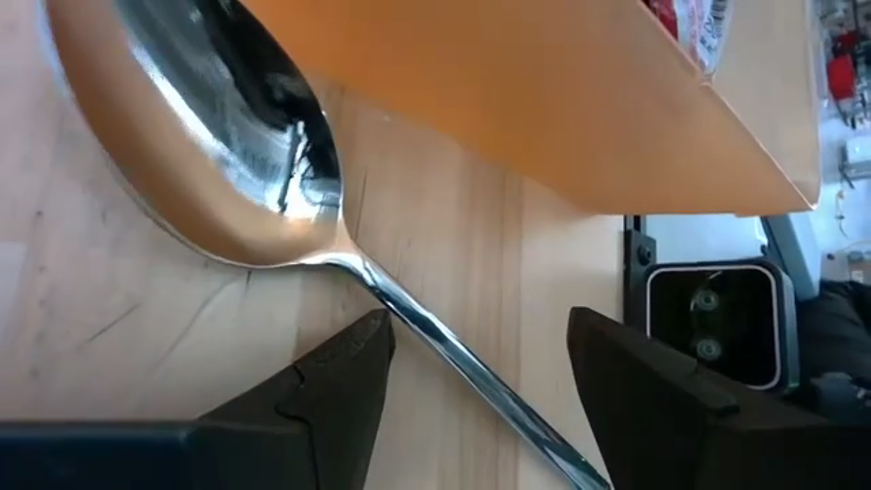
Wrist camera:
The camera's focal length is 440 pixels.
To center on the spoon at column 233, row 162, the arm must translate left.
